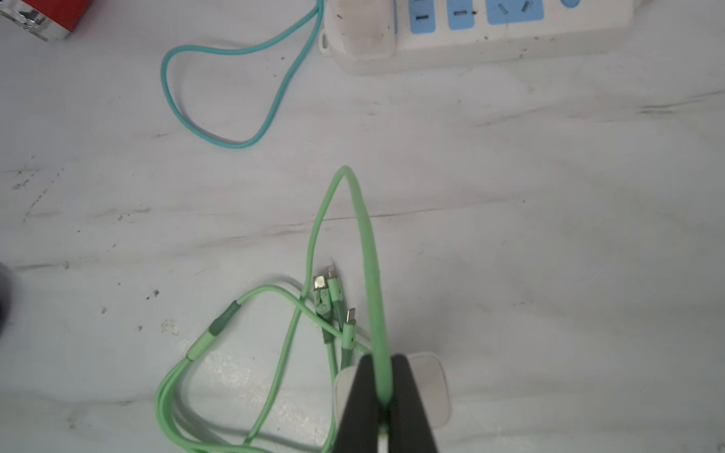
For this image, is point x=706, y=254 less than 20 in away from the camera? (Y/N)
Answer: Y
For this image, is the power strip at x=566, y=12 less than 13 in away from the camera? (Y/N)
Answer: Y
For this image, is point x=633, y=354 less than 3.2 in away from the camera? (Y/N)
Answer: N
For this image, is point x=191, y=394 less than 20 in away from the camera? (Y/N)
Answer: Y
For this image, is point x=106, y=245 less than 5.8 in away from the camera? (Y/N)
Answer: N
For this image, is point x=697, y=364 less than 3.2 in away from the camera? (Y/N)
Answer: N
